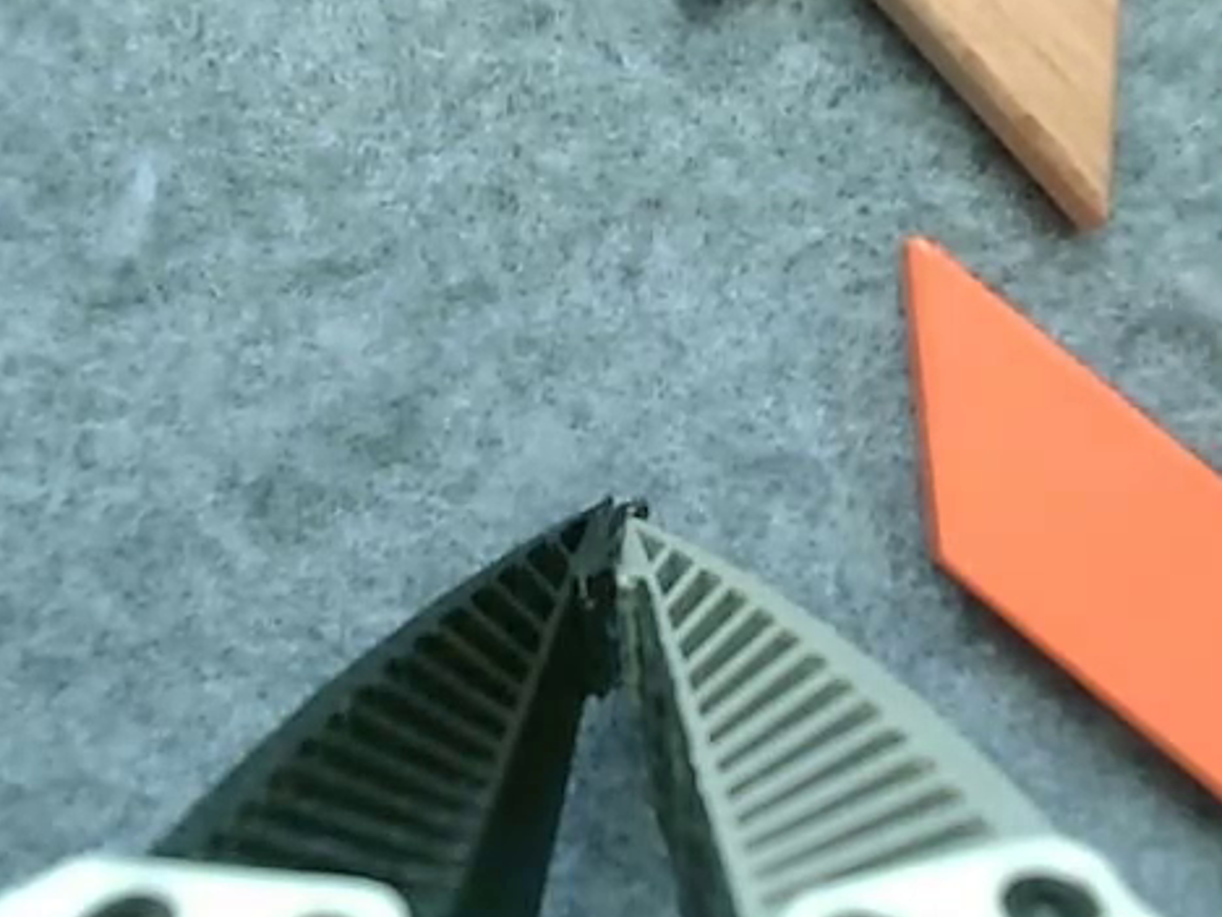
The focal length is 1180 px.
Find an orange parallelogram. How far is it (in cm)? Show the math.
Position in the image: (1113, 536)
Edges: (1034, 647), (1193, 456)
Size in the image = √((1193 - 1034)² + (647 - 456)²) = 249 px
Real size ≈ 2.5 cm
Distance = focal length × real size / size in the image = 1180 × 2.5 / 249 = 11.8 cm
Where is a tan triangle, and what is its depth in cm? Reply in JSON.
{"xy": [1009, 1], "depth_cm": 12.4}
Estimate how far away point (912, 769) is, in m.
0.088
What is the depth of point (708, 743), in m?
0.092
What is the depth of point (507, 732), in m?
0.094
